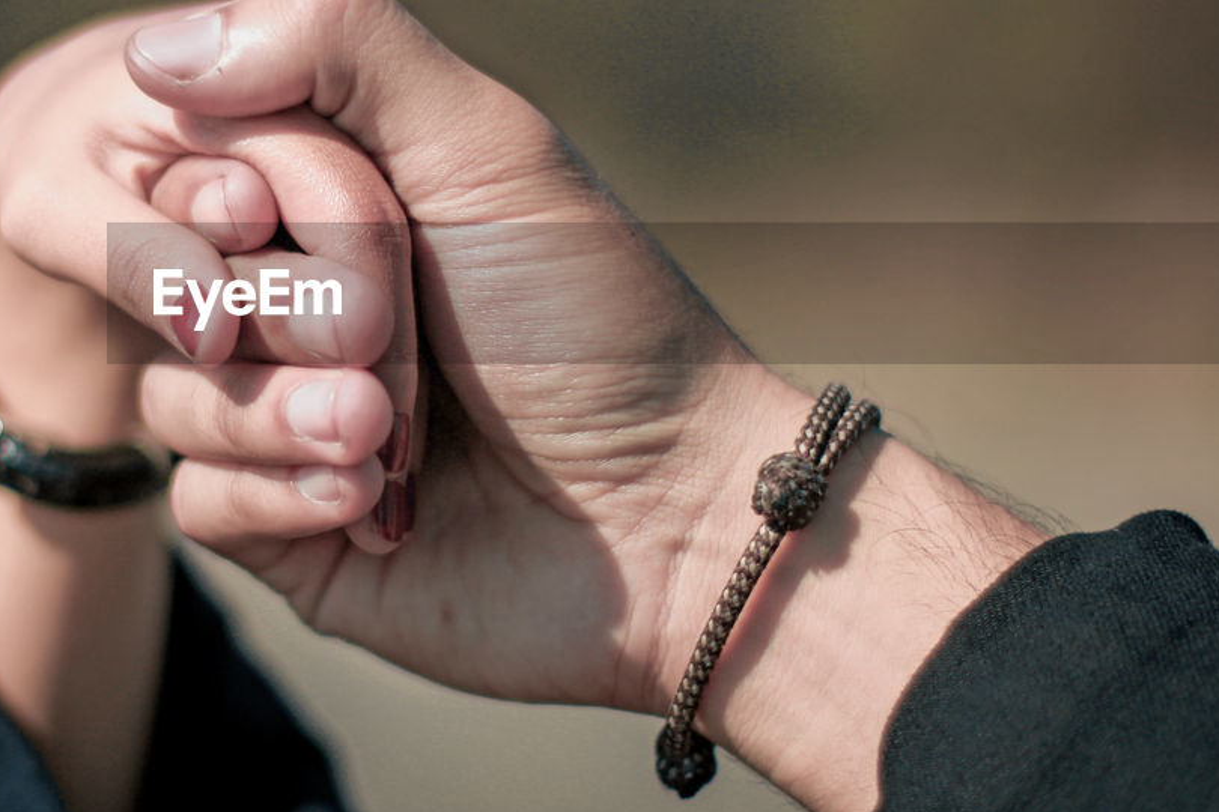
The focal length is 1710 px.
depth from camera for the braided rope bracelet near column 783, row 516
25.6 cm
